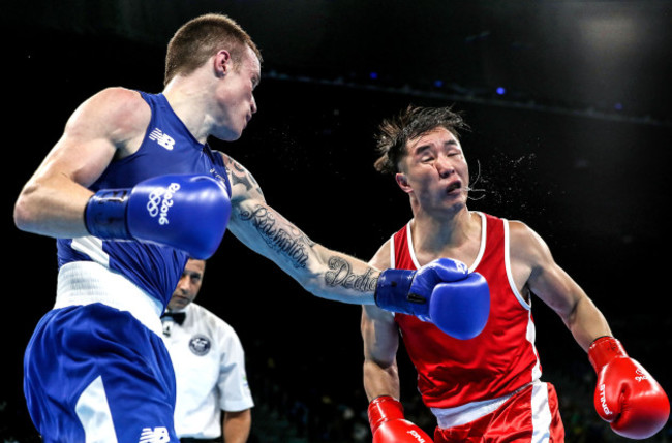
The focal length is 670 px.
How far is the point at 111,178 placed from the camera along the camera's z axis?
5.68 feet

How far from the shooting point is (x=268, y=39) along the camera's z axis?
16.0ft

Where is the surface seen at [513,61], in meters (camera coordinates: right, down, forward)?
(1.48, -1.34, 5.59)

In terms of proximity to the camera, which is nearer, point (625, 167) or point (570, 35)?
point (570, 35)

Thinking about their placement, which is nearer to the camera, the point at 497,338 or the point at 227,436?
the point at 497,338

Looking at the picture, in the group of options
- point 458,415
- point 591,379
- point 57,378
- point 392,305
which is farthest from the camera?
point 591,379

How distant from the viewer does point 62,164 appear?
1553mm

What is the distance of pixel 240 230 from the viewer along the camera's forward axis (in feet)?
7.41

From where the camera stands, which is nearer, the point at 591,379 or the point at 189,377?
the point at 189,377

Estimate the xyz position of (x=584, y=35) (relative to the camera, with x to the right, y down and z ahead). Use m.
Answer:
(2.03, -1.52, 5.48)

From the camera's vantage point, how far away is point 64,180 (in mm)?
1521

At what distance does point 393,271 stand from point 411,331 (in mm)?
493

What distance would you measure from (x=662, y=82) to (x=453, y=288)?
5195mm

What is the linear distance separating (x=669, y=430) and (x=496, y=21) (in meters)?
6.23

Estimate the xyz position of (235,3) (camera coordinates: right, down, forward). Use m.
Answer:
(-0.68, -1.46, 4.50)

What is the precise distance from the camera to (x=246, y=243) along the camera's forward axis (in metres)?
2.30

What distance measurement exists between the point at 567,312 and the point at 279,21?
10.1 feet

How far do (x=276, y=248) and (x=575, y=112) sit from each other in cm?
471

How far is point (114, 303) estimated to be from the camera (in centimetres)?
161

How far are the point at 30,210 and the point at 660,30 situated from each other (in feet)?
17.7

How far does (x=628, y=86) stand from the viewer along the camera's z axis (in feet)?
20.1

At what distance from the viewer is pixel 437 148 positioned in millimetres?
2693

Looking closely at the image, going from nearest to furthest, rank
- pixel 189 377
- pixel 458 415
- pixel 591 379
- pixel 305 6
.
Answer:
pixel 458 415
pixel 189 377
pixel 305 6
pixel 591 379
